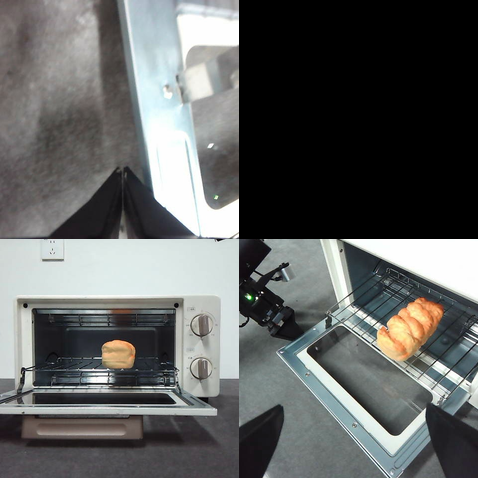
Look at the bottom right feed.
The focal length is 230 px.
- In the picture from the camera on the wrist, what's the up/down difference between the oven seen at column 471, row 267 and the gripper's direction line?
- Nudge it 2.9 inches up.
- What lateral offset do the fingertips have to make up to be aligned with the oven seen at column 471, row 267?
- Probably 4.7 inches right.
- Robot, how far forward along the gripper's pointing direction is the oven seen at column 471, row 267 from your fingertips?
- 5.7 inches.
